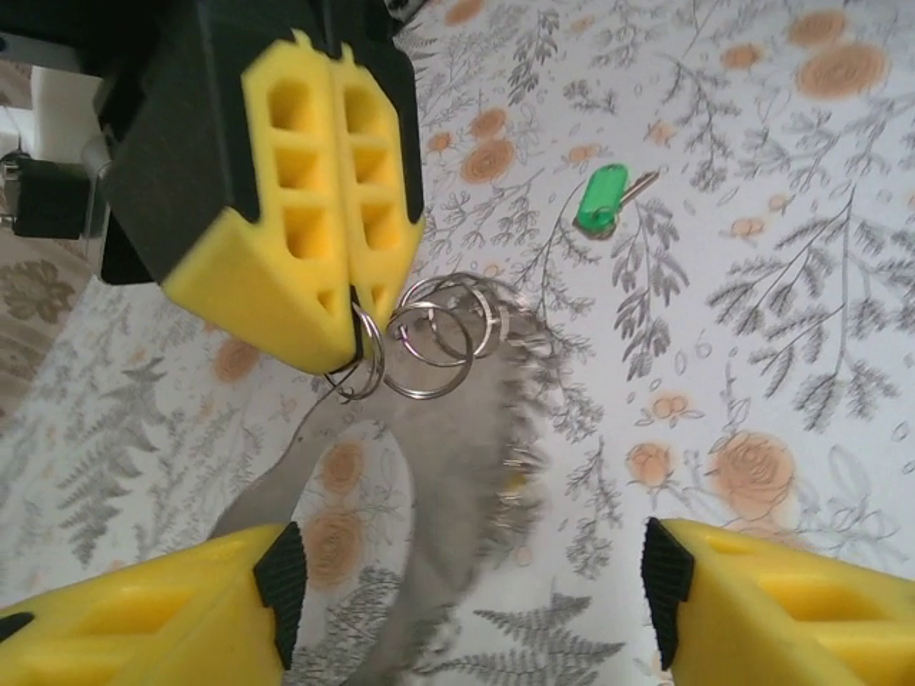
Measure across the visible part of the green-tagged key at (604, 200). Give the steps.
Physical size ≈ 4.4 cm
Edge pixels: (581, 229), (628, 171)
Size in the image = sqrt((628 - 581)^2 + (229 - 171)^2) = 75 px
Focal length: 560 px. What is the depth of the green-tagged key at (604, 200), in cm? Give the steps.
Distance = focal length * physical size / size in the image = 560 * 4.4 / 75 = 32.9 cm
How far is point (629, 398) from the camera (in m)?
0.250
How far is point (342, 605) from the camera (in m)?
0.262
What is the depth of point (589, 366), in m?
0.267
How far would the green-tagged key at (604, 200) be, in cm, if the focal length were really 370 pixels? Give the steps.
Distance = focal length * physical size / size in the image = 370 * 4.4 / 75 = 21.7 cm
